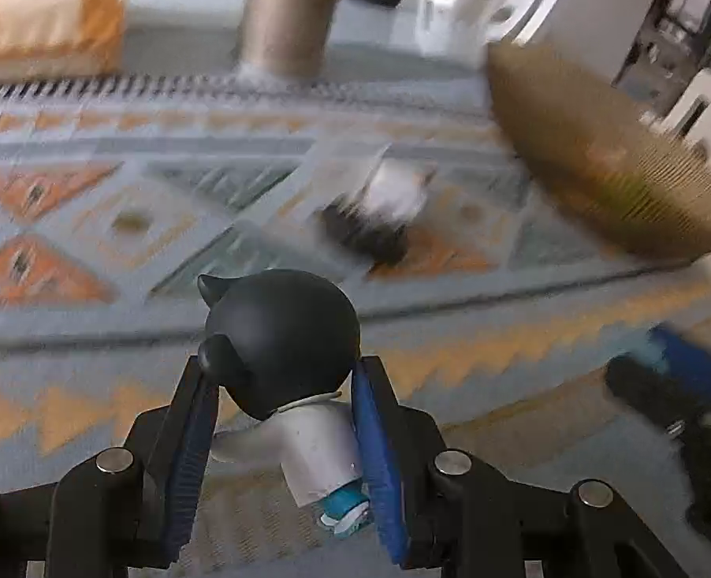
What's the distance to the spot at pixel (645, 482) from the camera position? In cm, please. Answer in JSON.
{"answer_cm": 20.0}
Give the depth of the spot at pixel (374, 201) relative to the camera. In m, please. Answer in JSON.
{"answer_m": 0.242}
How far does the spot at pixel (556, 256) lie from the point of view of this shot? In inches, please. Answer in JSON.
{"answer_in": 11.8}
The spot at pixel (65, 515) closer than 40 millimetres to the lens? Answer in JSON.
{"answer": false}
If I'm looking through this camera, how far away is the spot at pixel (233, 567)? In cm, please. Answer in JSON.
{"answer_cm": 12.8}
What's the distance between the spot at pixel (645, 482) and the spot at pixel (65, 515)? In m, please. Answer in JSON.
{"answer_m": 0.247}
